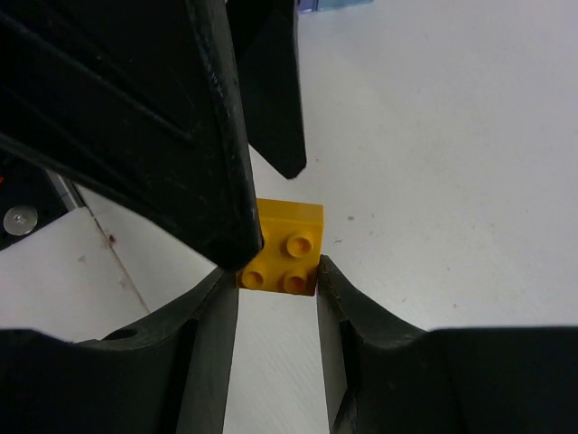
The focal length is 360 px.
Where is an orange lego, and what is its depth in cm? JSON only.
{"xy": [285, 264], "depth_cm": 13.4}
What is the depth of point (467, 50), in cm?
42.2
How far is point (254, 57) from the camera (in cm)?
16.3
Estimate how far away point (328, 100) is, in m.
0.392
